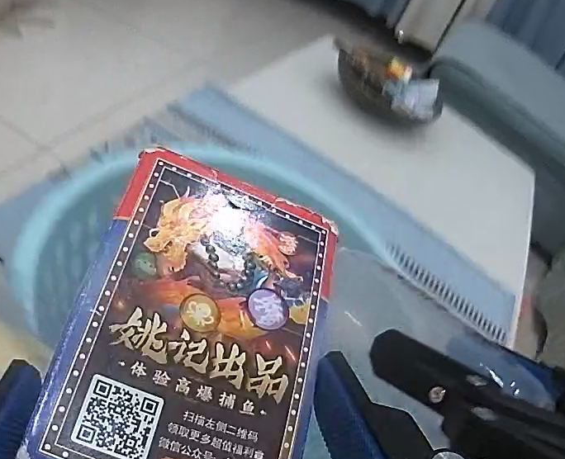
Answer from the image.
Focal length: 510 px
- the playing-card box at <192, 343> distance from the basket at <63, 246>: 22 centimetres
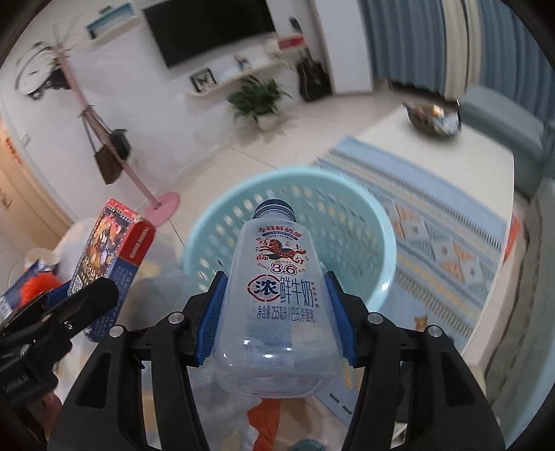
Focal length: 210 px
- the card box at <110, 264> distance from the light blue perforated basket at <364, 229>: 28 centimetres
